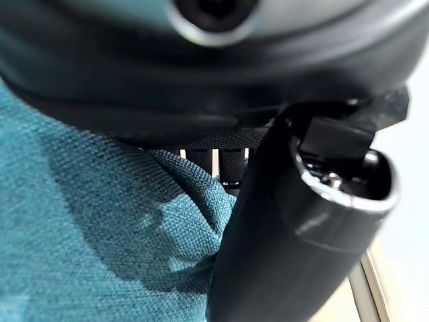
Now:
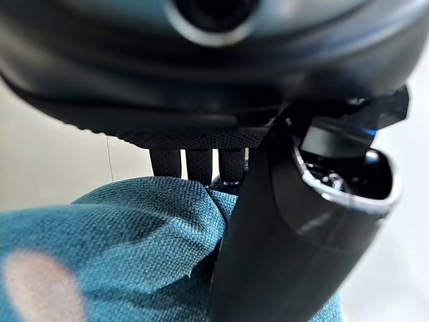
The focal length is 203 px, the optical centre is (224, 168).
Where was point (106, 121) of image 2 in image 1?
on the gripper
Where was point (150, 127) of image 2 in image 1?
on the gripper
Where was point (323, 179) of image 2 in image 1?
on the gripper
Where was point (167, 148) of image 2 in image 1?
on the gripper
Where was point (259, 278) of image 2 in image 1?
on the gripper
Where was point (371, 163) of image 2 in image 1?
on the gripper
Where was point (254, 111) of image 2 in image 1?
on the gripper
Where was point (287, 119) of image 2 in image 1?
on the gripper
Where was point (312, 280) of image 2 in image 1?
on the gripper
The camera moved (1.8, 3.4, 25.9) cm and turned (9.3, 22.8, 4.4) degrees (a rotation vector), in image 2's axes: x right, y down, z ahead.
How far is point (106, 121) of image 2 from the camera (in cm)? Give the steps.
In image 1: it moves with the camera, so can't triangulate
Estimated depth ≈ 6.4 cm
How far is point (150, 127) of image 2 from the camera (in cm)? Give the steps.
In image 1: it moves with the camera, so can't triangulate
Estimated depth ≈ 6.6 cm
